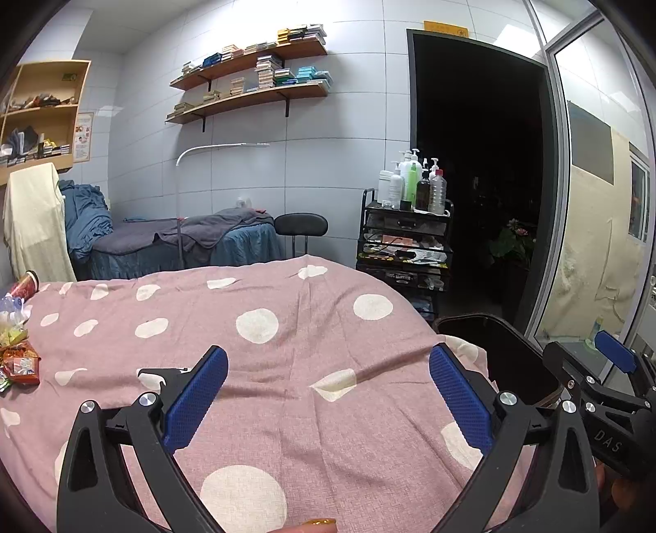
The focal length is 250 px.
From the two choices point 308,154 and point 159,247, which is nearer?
point 159,247

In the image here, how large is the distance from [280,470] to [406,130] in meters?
1.493

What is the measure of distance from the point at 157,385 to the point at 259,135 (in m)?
1.591

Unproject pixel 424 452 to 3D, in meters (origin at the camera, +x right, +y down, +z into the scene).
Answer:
(0.074, 0.139, 0.151)

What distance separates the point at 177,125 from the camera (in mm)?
1492

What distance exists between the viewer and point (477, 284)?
256.9 cm

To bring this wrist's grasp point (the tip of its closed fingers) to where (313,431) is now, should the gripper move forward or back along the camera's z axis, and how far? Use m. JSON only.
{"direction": "forward", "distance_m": 0.053}

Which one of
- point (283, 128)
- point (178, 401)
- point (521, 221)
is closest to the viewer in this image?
point (178, 401)

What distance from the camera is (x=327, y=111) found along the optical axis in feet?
4.133

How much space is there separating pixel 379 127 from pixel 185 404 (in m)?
1.488

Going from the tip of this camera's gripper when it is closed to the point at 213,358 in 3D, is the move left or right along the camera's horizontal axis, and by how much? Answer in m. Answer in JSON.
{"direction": "left", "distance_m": 0.050}

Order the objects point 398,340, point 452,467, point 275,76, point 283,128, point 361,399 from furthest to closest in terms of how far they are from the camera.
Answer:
point 283,128
point 275,76
point 398,340
point 361,399
point 452,467

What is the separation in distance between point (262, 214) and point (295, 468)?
55.01 inches

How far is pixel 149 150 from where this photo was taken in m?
1.642

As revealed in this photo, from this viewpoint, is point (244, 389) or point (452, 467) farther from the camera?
point (244, 389)

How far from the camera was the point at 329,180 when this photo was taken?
1404mm

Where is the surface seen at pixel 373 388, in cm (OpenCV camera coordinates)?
(4.6, 12.0, 24.4)

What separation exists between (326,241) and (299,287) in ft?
3.552

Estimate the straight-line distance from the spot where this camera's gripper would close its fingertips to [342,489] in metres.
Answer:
0.119

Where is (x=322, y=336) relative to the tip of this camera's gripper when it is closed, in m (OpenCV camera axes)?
(-0.010, 0.063, 0.259)

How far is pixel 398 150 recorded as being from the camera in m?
1.248

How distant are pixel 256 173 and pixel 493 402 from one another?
1679 millimetres

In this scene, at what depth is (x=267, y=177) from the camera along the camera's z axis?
1.485 meters

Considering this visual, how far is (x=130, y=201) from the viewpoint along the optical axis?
187.7 centimetres

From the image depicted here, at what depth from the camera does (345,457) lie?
15.7cm

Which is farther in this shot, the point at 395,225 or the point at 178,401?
the point at 395,225

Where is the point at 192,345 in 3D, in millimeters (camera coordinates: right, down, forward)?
(-196, 102, 314)
